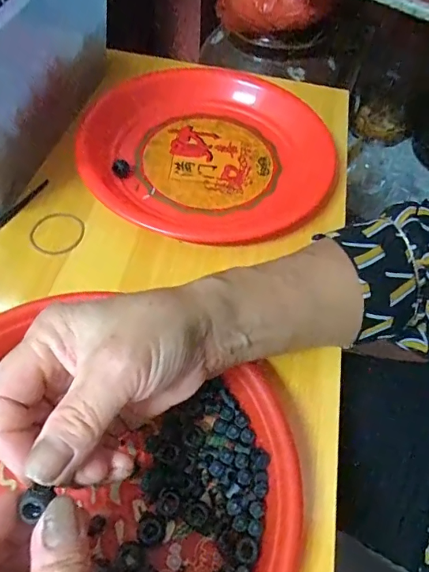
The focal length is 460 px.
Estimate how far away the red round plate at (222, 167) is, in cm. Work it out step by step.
Edges: (75, 158), (337, 160)
True size ~ 24.6 cm
Size in pixels = sqrt((337 - 75)**2 + (160 - 158)**2) = 262 px
Depth = focal length * true size / size in pixels = 460 * 24.6 / 262 = 43.2 cm
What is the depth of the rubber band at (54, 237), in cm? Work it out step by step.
Edges: (30, 233), (84, 233)
True size ~ 4.4 cm
Size in pixels = 84 - 30 = 54 px
Depth = focal length * true size / size in pixels = 460 * 4.4 / 54 = 37.5 cm
